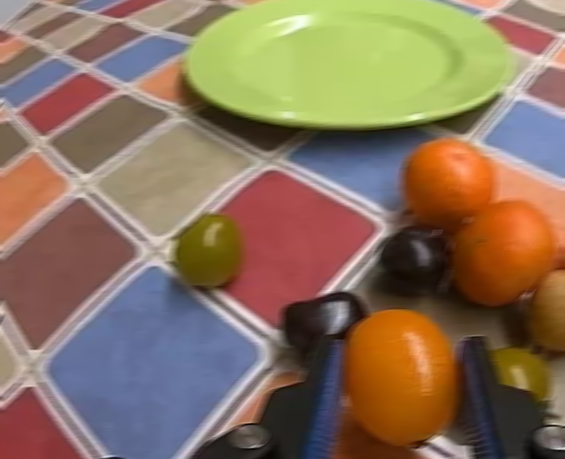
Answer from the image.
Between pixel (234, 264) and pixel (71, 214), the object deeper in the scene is pixel (71, 214).
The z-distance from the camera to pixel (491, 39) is 29.4 cm.
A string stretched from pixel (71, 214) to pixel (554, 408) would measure 23.6 cm.
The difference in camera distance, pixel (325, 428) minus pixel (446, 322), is -7.4 cm.
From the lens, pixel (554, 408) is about 13.2 cm away.
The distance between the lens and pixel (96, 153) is 26.7 cm.
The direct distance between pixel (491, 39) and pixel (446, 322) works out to 23.1 cm.
